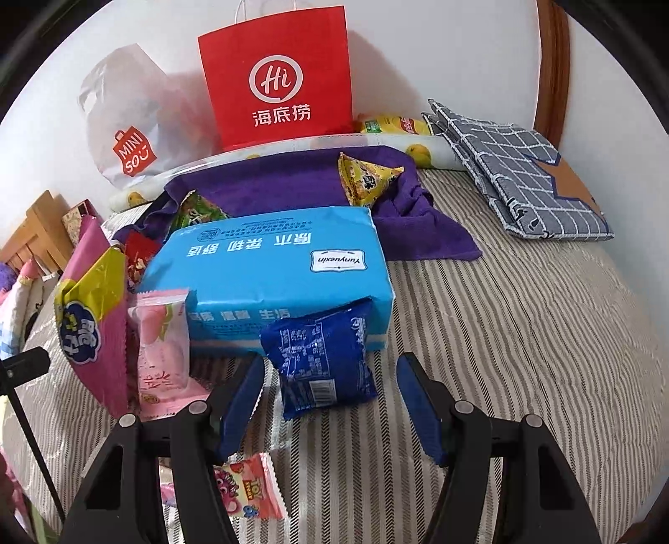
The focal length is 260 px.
The spot at pixel (219, 408) is less than 20 centimetres from camera, true? Reply YES or NO. Answer: YES
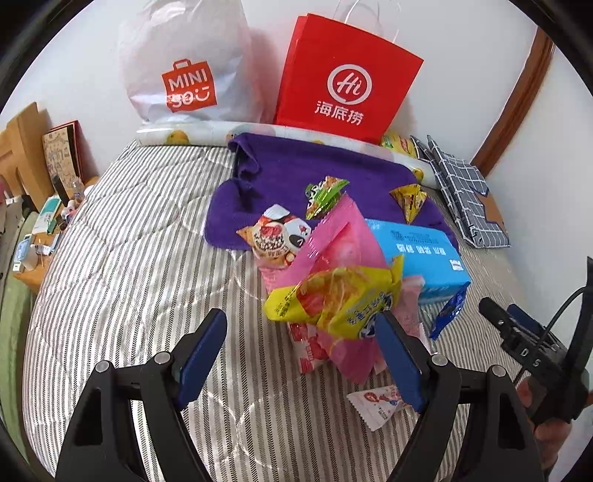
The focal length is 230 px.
The spot at pixel (299, 185) is less than 20 centimetres from camera, true? Reply YES or NO. Answer: NO
